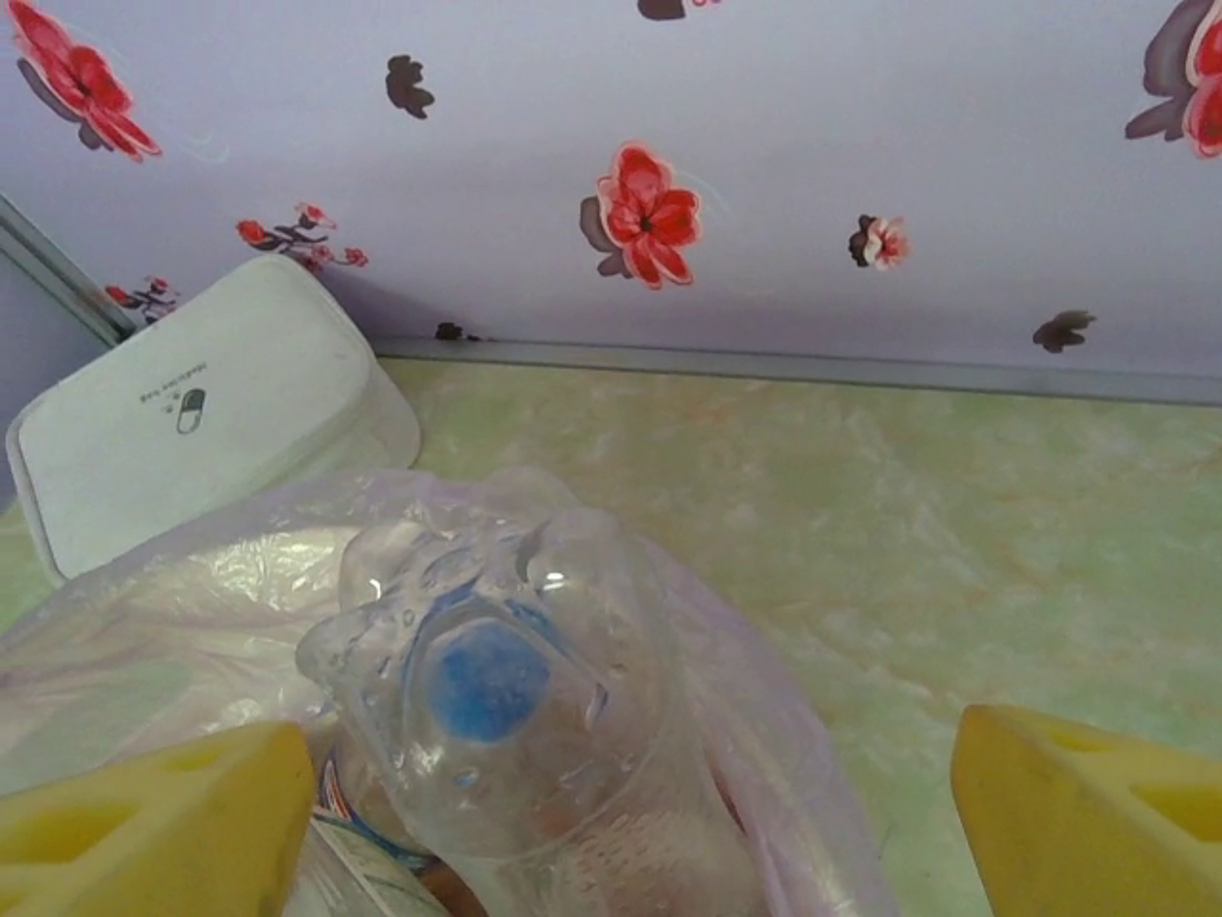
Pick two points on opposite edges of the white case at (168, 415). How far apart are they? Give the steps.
Real size ≈ 28.3 cm
Opposite edges: (11, 468), (370, 349)
Size in pixels = √((370 − 11)² + (468 − 349)²) = 378 px
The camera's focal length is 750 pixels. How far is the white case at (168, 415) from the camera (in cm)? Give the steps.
Depth = focal length × real size / size in pixels = 750 × 28.3 / 378 = 56.2 cm
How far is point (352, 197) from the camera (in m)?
0.563
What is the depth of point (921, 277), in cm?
49.6
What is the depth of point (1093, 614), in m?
0.422
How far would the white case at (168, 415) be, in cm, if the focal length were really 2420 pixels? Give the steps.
Depth = focal length × real size / size in pixels = 2420 × 28.3 / 378 = 181.2 cm
